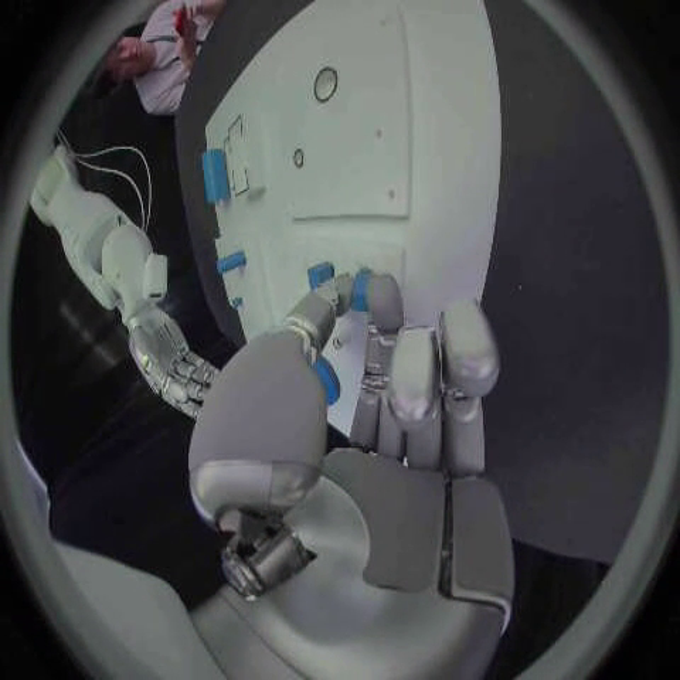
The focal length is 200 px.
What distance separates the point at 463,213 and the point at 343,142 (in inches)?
3.34

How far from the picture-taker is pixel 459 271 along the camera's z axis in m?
0.101

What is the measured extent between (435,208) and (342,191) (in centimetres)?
6.3

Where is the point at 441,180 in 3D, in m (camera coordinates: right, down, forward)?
(0.057, -0.074, 0.087)

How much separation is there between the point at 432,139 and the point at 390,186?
0.035 meters

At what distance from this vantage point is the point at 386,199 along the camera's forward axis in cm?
10.4

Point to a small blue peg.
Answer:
[327,380]

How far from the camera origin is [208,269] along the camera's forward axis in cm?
36.7

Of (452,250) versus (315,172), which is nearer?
(452,250)

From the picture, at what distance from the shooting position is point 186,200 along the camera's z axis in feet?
1.147

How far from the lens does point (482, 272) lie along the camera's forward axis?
0.305ft

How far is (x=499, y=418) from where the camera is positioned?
0.391ft

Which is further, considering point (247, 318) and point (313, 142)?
point (247, 318)

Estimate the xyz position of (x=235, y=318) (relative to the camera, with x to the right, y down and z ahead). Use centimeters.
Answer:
(-20.7, -3.7, 34.0)

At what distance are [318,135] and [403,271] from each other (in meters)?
0.102

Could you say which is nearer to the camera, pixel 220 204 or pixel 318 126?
pixel 318 126

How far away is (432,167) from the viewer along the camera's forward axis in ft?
0.282

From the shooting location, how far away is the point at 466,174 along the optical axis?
77mm
